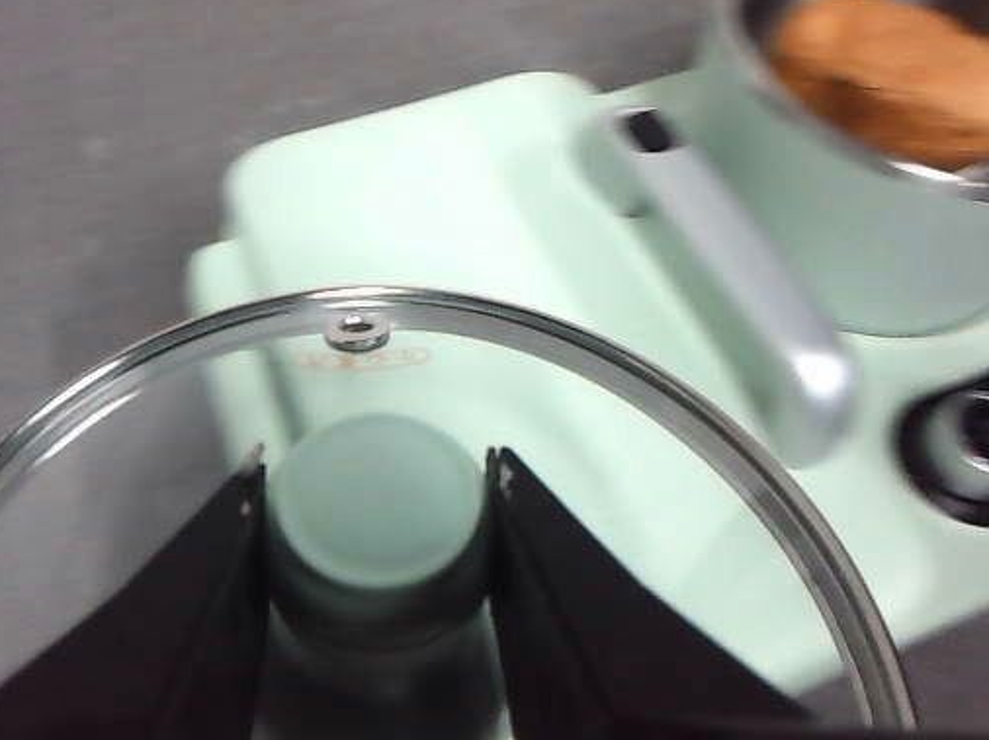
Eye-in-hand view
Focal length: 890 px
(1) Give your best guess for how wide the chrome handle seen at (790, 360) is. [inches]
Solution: 1.3in
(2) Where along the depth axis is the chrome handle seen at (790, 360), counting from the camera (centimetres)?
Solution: 26.5cm
